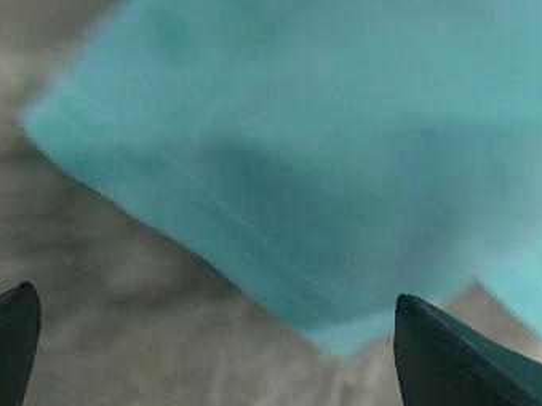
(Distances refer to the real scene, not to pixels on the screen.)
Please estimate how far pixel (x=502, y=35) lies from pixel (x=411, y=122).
about 32 millimetres
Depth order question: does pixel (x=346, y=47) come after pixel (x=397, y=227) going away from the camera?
no
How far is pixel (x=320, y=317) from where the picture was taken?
about 189 millimetres
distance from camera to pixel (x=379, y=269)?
about 188 millimetres
